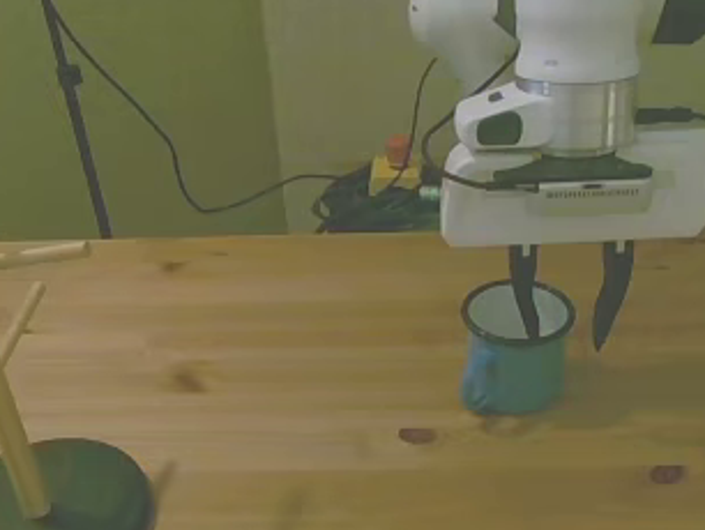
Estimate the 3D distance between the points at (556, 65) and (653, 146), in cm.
10.0
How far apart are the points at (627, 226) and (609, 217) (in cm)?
1.6
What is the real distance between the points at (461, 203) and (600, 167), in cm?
10.1
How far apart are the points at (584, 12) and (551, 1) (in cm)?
2.2
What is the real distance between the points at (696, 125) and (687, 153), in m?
0.024
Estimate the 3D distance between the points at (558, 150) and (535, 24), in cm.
8.6
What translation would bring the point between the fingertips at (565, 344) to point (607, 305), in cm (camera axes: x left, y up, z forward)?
-2.7, 3.2, -2.8
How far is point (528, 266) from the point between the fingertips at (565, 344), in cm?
8.3
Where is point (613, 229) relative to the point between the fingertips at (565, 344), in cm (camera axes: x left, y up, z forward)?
-2.3, 8.9, -6.3
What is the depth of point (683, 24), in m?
0.667
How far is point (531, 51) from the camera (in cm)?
61.5
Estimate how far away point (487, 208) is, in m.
0.667
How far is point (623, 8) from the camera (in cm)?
58.5
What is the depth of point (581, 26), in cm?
58.6
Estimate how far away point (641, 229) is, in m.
0.672
